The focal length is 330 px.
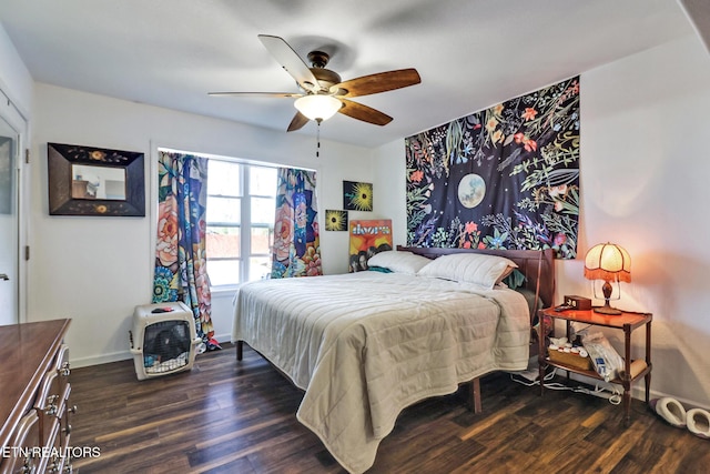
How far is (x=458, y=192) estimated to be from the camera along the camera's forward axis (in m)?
3.58

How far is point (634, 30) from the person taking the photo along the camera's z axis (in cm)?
205

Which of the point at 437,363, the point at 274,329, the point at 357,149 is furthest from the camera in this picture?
the point at 357,149

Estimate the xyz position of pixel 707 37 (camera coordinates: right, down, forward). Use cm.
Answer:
(138, -78, 127)

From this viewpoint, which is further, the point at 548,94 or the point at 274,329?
the point at 548,94

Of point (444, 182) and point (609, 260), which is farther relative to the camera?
point (444, 182)

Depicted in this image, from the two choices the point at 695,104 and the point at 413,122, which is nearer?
the point at 695,104

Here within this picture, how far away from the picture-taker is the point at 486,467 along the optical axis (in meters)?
1.65

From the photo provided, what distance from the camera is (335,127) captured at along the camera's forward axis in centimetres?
380

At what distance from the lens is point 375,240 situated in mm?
4457

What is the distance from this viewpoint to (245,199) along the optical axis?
12.7 ft

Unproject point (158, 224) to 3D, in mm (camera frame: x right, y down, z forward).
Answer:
(-1978, -123, 3277)

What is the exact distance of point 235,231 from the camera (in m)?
3.86

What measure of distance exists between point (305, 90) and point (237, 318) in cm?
204

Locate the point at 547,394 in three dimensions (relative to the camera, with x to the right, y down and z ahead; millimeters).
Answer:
(1432, 1172, 2428)

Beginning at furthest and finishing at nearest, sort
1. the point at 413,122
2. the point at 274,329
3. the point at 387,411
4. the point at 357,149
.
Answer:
the point at 357,149, the point at 413,122, the point at 274,329, the point at 387,411

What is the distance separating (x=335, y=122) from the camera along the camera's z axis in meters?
3.65

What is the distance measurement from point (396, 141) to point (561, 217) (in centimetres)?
232

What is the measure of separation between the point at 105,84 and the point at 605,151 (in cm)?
409

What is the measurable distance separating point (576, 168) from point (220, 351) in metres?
3.71

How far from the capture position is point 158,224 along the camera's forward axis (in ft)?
10.8

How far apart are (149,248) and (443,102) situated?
3203 millimetres

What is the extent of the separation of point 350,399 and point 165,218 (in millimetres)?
2755
